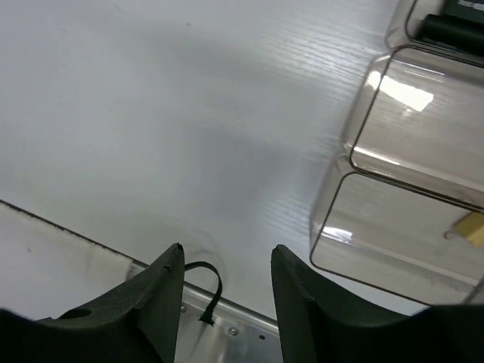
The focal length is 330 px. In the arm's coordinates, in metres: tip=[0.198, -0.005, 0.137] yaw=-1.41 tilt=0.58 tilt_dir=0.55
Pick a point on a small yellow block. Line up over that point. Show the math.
Small yellow block: pixel (476, 226)
Where the gripper would land: (270, 173)
Offset right in the image: about 0.163 m
Offset up in the image: about -0.031 m
Image right, in the arm's axes = (cos(yaw), sin(yaw)) = (cos(-1.41), sin(-1.41)) = (0.160, -0.987)
Image up, in the arm's axes = (-sin(yaw), cos(yaw)) = (0.987, 0.160)
Move = offset right * image right + offset up * image up = 0.163 * (0.160, -0.987) + (-0.031) * (0.987, 0.160) = (-0.005, -0.166) m
Goal = tip + move = (0.198, -0.005) + (-0.005, -0.166) = (0.193, -0.171) m
Length of the move = sqrt((-0.005)^2 + (-0.166)^2) = 0.166 m
Lined up before the move (within 0.02 m)? 0.166 >= 0.02, so no
